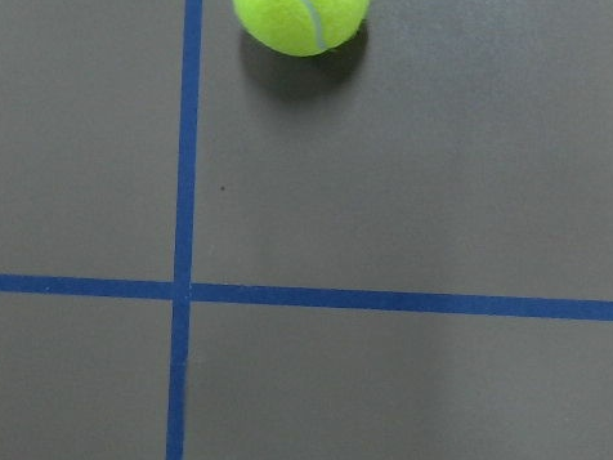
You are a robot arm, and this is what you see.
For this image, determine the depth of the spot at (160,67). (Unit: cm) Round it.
34 cm
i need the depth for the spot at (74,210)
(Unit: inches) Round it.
14 in
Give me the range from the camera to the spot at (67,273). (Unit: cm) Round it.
35 cm
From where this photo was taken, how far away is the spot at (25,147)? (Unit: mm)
352 mm
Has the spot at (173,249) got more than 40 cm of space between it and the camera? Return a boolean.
false
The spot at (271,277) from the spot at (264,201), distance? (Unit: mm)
42 mm
